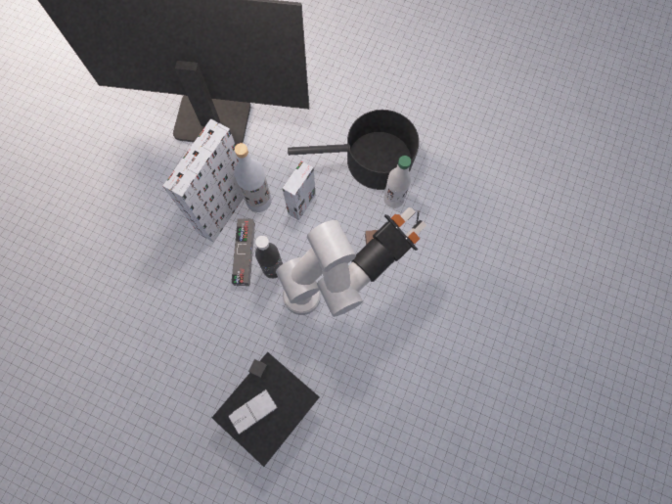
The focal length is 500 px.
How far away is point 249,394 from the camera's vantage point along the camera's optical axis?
1.221 meters

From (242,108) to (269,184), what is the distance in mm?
272

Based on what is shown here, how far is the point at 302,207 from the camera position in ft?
4.616

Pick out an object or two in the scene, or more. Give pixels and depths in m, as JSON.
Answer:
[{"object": "box", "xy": [243, 252], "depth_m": 1.373}, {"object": "pot", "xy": [373, 147], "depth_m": 1.511}, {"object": "bottle", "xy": [267, 256], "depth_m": 1.233}]

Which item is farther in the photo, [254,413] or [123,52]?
[123,52]

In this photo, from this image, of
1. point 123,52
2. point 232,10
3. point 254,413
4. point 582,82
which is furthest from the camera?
point 582,82

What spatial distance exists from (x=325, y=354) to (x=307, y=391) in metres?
0.131

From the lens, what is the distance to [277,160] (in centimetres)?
150.0

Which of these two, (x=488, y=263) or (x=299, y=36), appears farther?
(x=488, y=263)

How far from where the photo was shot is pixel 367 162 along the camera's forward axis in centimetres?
149.5

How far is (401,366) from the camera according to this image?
51.98 inches

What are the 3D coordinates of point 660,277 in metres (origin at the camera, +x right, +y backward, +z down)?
(0.890, -1.399, 0.070)

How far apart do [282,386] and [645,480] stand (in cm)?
91.3

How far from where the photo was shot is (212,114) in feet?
4.758

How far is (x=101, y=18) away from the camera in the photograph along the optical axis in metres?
1.161

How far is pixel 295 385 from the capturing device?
1229 millimetres

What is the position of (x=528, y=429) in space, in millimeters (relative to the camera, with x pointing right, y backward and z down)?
(484, -1276, 446)

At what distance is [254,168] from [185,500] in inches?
32.77
